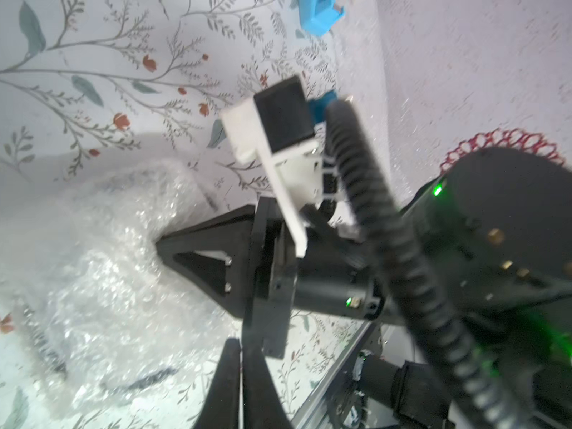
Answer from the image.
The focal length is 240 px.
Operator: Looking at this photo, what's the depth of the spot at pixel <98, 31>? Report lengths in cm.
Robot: 14.9 cm, roughly.
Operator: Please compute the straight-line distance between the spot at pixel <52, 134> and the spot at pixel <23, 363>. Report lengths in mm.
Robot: Looks like 135 mm.
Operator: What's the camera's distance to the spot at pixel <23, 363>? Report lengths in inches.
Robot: About 5.0 in.
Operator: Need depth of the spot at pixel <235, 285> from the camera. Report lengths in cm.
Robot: Its depth is about 14.9 cm.
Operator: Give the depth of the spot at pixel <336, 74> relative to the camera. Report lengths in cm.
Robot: That's 36.8 cm.
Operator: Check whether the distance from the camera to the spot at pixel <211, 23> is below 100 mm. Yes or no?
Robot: no
